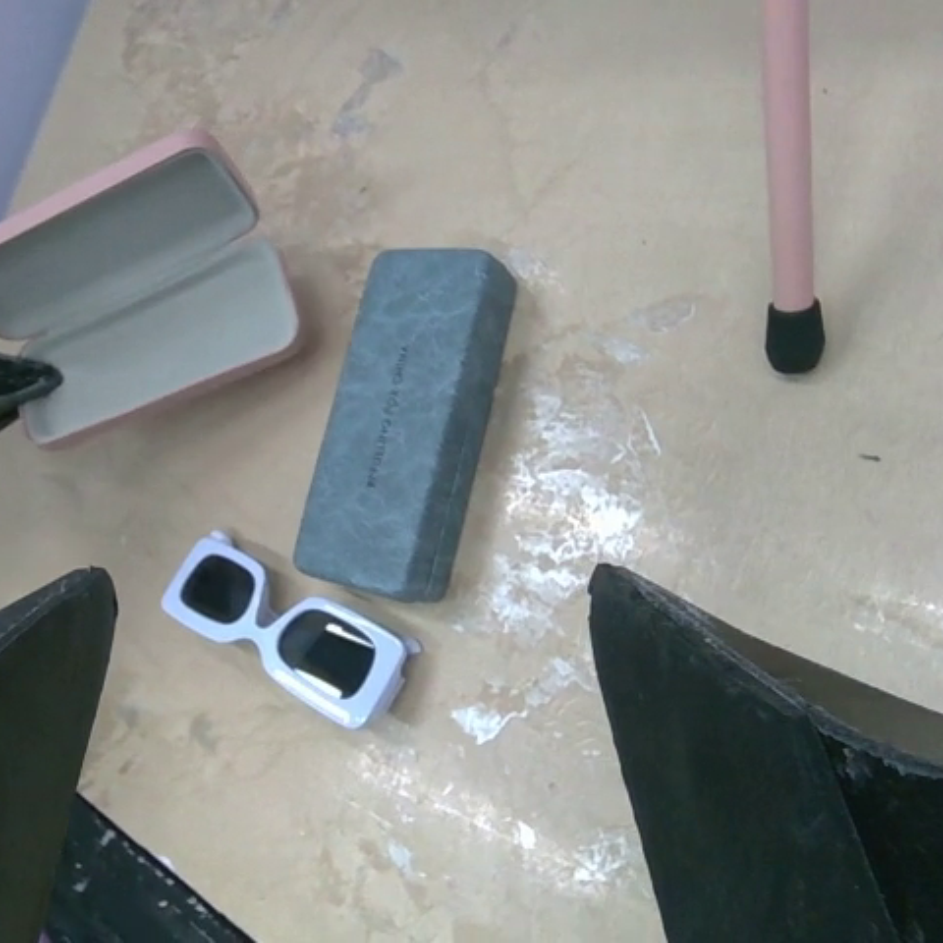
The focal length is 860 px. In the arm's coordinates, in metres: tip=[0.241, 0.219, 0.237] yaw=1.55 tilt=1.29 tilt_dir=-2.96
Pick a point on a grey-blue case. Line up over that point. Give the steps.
Grey-blue case: at (380, 535)
Where the gripper would land: (695, 749)
Gap right in the image ≈ -0.107 m
Gap up in the image ≈ 0.093 m
Image right, in the arm's axes = (cos(yaw), sin(yaw)) = (cos(1.55), sin(1.55)) = (0.021, 1.000)
Image up, in the arm's axes = (-sin(yaw), cos(yaw)) = (-1.000, 0.021)
Move = gap right × image right + gap up × image up = -0.107 × (0.021, 1.000) + 0.093 × (-1.000, 0.021) = (-0.095, -0.105) m
New position = tip + move = (0.241, 0.219) + (-0.095, -0.105) = (0.146, 0.114) m
Distance to move = √((-0.095)² + (-0.105)²) = 0.142 m
Lined up already (within 0.02 m)? 0.142 ≥ 0.02, so no
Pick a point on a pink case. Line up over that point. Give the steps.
Pink case: at (124, 276)
Where the gripper would land: (695, 749)
Gap right in the image ≈ -0.226 m
Gap up in the image ≈ 0.246 m
Image right, in the arm's axes = (cos(yaw), sin(yaw)) = (cos(1.55), sin(1.55)) = (0.021, 1.000)
Image up, in the arm's axes = (-sin(yaw), cos(yaw)) = (-1.000, 0.021)
Move = gap right × image right + gap up × image up = -0.226 × (0.021, 1.000) + 0.246 × (-1.000, 0.021) = (-0.251, -0.221) m
New position = tip + move = (0.241, 0.219) + (-0.251, -0.221) = (-0.010, -0.002) m
Distance to move = √((-0.251)² + (-0.221)²) = 0.334 m
Lined up already (within 0.02 m)? 0.334 ≥ 0.02, so no
